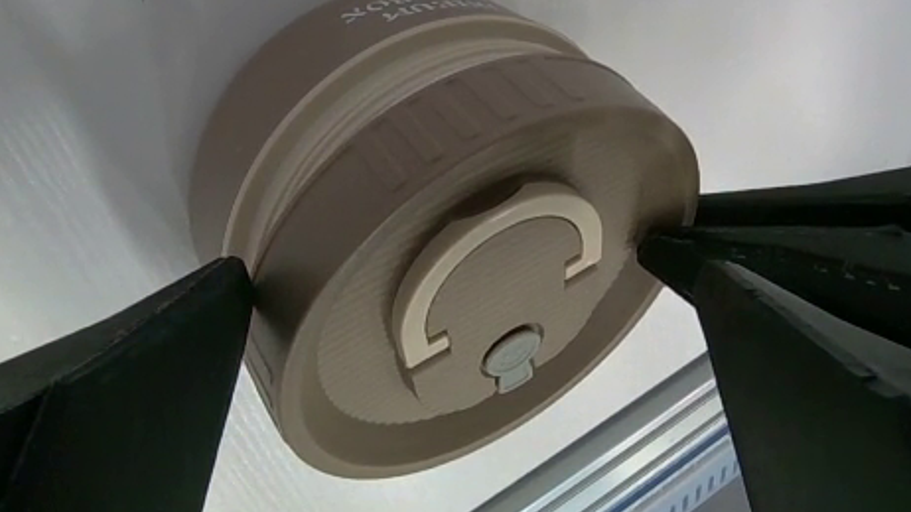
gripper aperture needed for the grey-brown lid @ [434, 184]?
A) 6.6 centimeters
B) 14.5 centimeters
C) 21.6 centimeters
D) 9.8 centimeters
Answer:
D
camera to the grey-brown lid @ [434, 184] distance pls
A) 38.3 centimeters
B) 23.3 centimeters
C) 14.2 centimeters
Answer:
C
